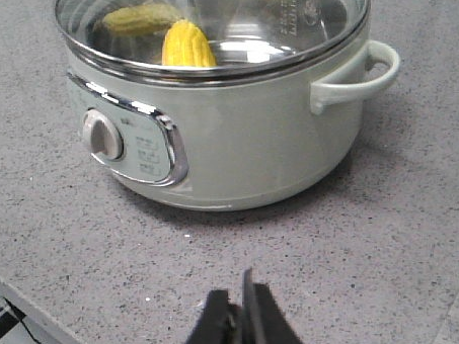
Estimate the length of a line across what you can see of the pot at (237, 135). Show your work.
Physical size ≈ 22.7 cm
Edges: (68, 84), (390, 84)
Size in the image = 390 - 68 = 322 px
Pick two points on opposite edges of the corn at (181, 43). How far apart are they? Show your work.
Physical size ≈ 3.9 cm
Edges: (164, 43), (208, 43)
Size in the image = 208 - 164 = 44 px
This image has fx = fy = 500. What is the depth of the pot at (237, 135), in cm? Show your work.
Depth = focal length * physical size / size in the image = 500 * 22.7 / 322 = 35.2 cm
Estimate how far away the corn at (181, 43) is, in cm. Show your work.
Depth = focal length * physical size / size in the image = 500 * 3.9 / 44 = 44.3 cm
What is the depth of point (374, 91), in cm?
32.4
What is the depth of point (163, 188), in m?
0.38
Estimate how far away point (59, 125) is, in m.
0.52
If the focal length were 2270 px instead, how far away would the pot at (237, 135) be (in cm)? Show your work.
Depth = focal length * physical size / size in the image = 2270 * 22.7 / 322 = 160.0 cm
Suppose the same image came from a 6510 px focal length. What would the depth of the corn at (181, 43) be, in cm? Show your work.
Depth = focal length * physical size / size in the image = 6510 * 3.9 / 44 = 577.0 cm
